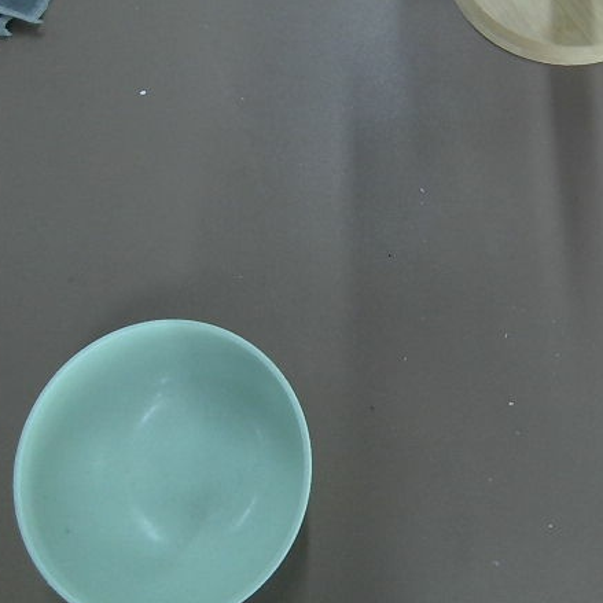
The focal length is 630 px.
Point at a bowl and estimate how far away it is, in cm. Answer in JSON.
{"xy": [162, 463], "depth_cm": 33.6}
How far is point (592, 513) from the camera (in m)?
0.329
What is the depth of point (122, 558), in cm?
31.0
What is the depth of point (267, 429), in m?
0.327
